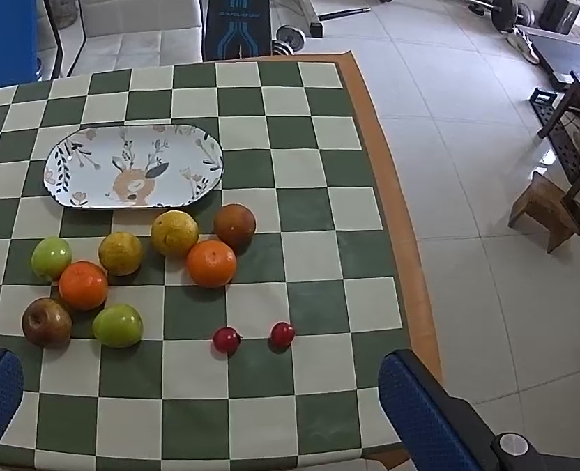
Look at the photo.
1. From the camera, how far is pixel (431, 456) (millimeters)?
about 89 mm
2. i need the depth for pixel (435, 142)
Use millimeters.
about 1742 mm
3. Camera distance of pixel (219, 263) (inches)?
about 20.3 in
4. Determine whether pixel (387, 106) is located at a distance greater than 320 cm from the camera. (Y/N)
N
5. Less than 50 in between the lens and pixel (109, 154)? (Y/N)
Y
